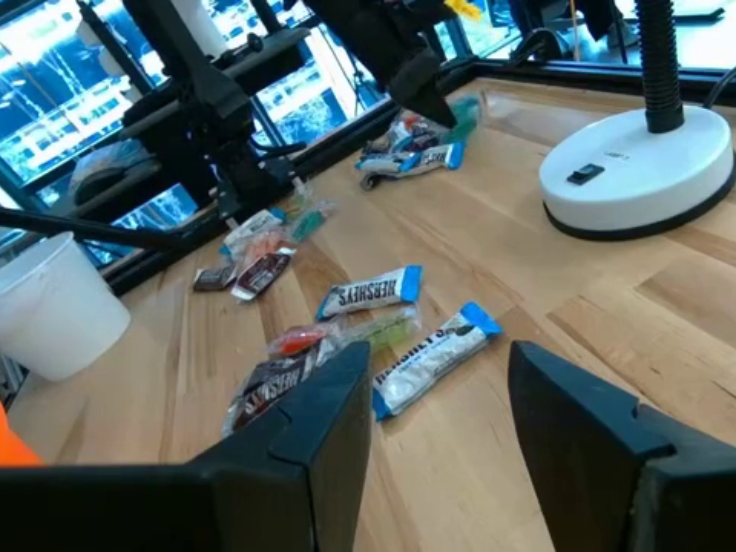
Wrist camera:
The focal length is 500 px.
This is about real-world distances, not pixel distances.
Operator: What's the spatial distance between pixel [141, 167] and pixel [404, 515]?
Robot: Around 1105 millimeters, point to point.
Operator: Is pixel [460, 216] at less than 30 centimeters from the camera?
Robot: no
